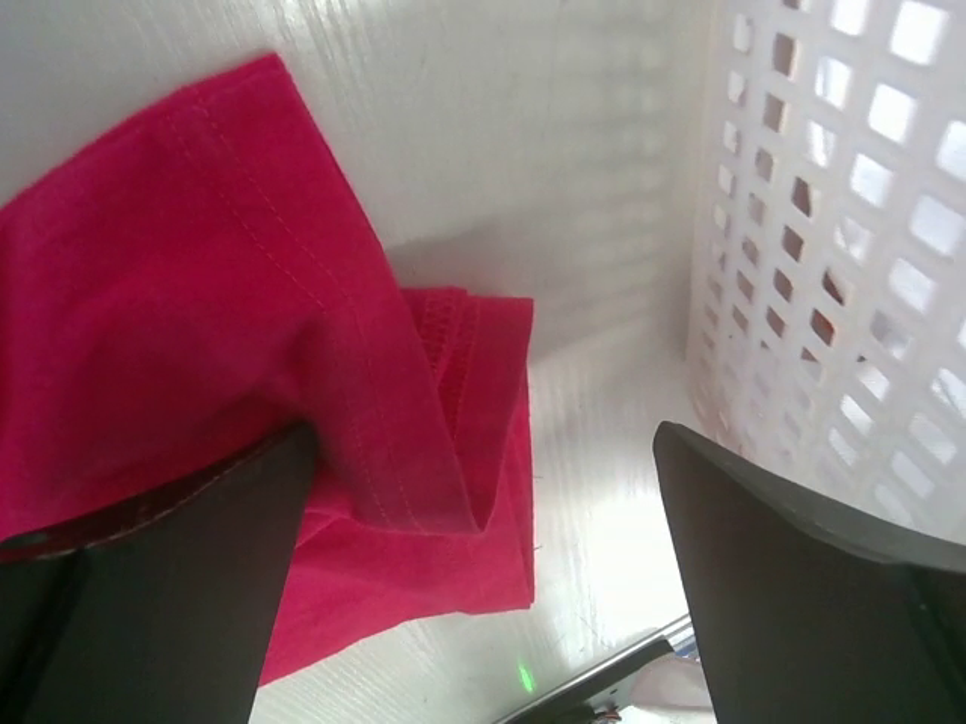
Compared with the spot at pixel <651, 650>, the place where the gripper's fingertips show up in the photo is higher.
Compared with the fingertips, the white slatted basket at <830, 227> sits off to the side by 0.06 metres right.
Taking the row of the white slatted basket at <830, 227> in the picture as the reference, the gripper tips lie below it.
